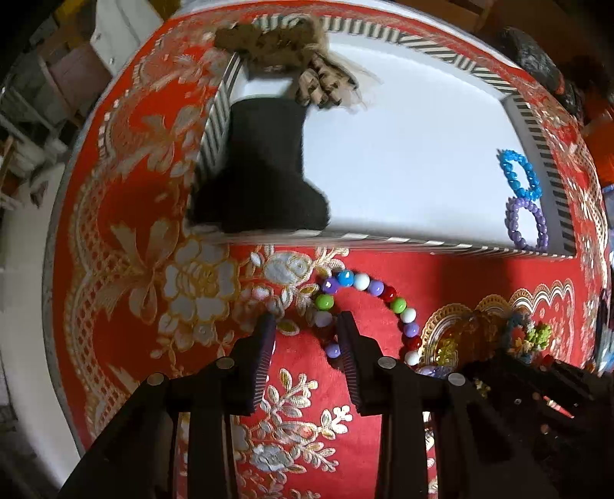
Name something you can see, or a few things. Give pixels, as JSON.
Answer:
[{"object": "multicolour bead bracelet", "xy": [368, 307]}]

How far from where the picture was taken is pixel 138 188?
0.447ft

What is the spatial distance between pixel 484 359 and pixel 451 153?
16.7 cm

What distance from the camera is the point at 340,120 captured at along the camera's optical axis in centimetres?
15.1

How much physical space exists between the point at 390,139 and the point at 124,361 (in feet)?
0.822

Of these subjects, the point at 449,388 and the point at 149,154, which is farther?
the point at 149,154

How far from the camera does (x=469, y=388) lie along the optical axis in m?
0.054

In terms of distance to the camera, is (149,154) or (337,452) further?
(149,154)

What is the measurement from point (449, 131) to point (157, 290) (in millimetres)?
259

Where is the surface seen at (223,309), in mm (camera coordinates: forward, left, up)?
(128, 48, -30)

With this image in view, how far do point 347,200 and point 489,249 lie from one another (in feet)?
0.307

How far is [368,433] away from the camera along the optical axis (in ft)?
0.393

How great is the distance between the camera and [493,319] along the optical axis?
137mm

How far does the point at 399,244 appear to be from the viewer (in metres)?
0.112

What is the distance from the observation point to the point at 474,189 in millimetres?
151

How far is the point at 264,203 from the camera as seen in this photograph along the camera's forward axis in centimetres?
9.4

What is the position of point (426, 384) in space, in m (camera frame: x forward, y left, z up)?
(0.064, -0.040, -0.043)

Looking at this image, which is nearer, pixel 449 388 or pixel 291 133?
pixel 449 388
